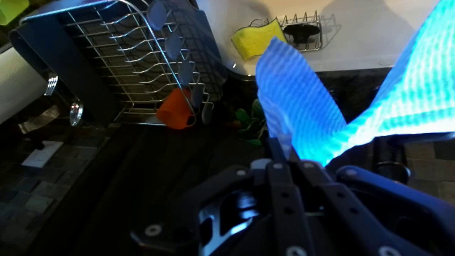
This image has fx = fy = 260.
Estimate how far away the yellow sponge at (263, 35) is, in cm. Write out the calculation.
True span ≈ 11.9 cm
Opposite edges: (236, 48), (280, 28)
Apparent span = √((280 − 236)² + (48 − 28)²) = 48 px
Depth = focal length × true span ÷ apparent span = 260 × 11.9 ÷ 48 = 64.5 cm
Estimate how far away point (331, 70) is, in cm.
56.3
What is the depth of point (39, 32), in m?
0.58
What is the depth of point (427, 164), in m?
0.51
